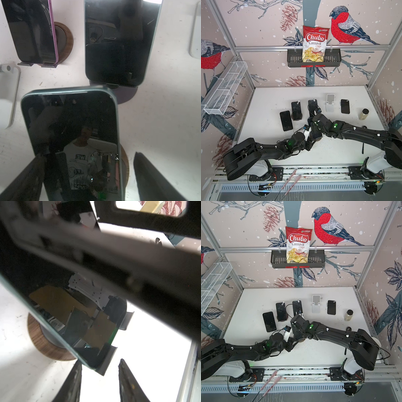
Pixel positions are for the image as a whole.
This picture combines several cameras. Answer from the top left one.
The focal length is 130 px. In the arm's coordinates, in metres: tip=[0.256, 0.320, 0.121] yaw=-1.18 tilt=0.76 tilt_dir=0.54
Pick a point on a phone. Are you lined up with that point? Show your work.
Phone: at (72, 132)
Spot straight below the gripper: (90, 159)
Error right in the image ≈ -0.011 m
Error up in the image ≈ 0.018 m
Image right, in the arm's axes = (cos(yaw), sin(yaw)) = (cos(-1.18), sin(-1.18)) = (0.381, -0.925)
Image up, in the arm's axes = (-sin(yaw), cos(yaw)) = (0.925, 0.381)
Move = error right * image right + error up * image up = -0.011 * (0.381, -0.925) + 0.018 * (0.925, 0.381) = (0.012, 0.017) m
New position = tip + move = (0.256, 0.320) + (0.012, 0.017) = (0.268, 0.337) m
Distance to move = sqrt(0.012^2 + 0.017^2) = 0.021 m
Lined up (within 0.02 m)? 0.021 >= 0.02, so no
